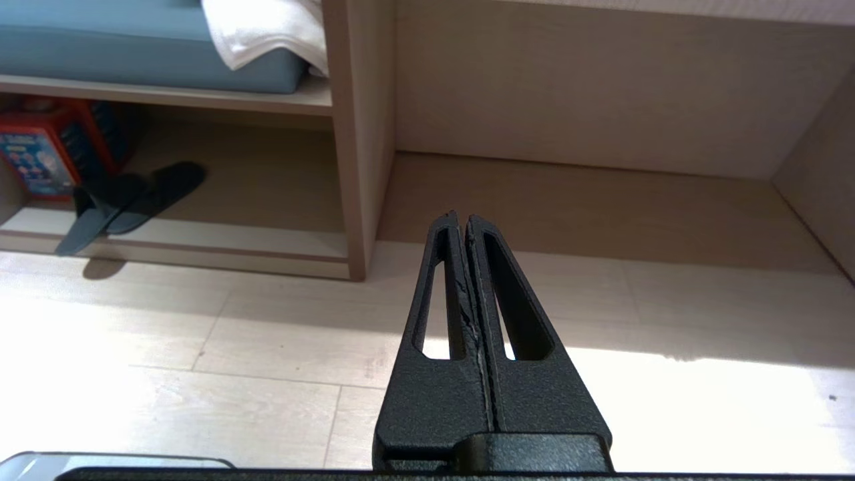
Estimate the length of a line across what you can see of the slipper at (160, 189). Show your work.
Physical size ≈ 25.2 cm
Endpoints: (109, 224), (198, 165)
Size in pixels = sqrt((198 - 109)^2 + (224 - 165)^2) = 107 px
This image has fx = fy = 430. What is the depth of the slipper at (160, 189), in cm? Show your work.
Distance = focal length * physical size / size in pixels = 430 * 25.2 / 107 = 101.3 cm
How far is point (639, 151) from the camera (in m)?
1.302
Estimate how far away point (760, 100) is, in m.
1.179
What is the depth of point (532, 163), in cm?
133.6
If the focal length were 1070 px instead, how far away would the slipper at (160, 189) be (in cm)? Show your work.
Distance = focal length * physical size / size in pixels = 1070 * 25.2 / 107 = 252.0 cm
